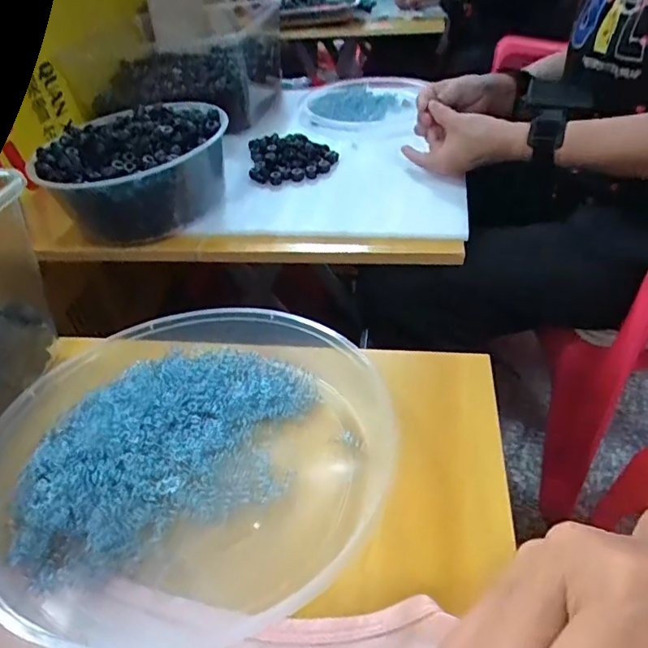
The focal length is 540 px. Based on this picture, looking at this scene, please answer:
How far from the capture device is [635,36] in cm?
54.1

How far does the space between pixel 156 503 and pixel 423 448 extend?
0.515ft

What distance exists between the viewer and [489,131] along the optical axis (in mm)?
624

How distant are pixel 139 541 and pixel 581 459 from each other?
687 millimetres

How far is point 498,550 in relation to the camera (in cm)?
28.1

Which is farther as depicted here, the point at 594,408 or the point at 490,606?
the point at 594,408

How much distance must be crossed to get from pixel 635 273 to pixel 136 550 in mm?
580

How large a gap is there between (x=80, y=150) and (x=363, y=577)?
570mm

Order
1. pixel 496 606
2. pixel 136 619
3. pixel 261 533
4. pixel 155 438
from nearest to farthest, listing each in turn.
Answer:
pixel 496 606
pixel 136 619
pixel 261 533
pixel 155 438

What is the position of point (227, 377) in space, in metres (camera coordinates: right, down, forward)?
(-0.066, 0.037, 0.374)

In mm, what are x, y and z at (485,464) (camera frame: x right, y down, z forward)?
(97, 84, 326)

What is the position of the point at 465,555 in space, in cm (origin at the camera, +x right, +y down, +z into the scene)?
(7.2, 11.8, 27.8)

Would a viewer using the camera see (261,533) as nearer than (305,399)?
Yes

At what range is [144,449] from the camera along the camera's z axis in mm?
327

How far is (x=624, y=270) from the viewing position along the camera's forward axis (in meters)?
0.611

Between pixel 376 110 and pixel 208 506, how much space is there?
73.3cm

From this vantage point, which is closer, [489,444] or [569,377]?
[489,444]

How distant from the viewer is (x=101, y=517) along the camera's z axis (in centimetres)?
29.6

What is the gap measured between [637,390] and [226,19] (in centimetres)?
105.9

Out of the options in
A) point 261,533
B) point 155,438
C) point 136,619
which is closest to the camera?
point 136,619

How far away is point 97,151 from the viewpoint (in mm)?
631

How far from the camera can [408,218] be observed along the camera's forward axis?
691mm

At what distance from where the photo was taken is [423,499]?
0.301 meters
